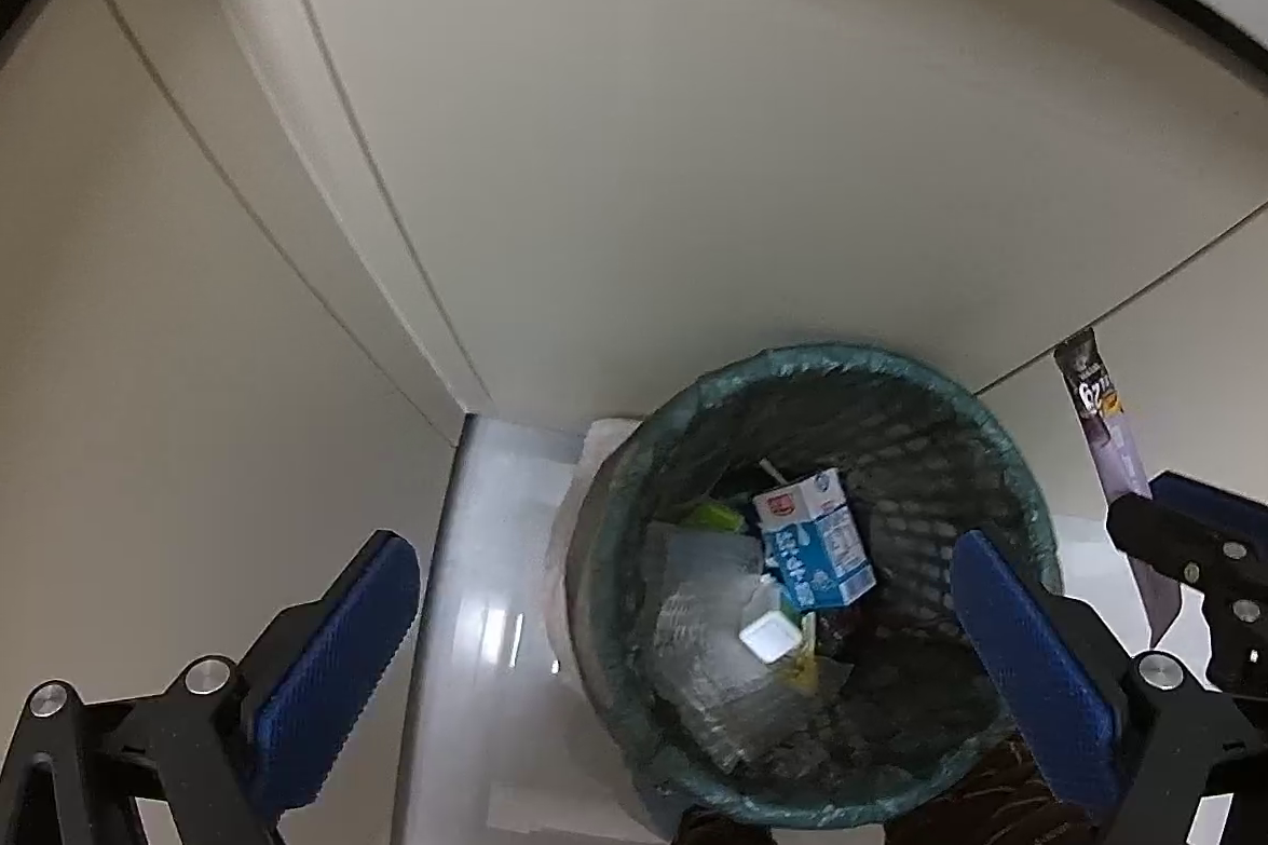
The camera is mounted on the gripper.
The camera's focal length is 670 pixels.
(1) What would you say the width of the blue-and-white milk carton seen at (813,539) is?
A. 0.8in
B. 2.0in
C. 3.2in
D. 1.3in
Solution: C.
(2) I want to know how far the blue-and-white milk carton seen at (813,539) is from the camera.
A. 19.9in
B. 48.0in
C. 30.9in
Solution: A.
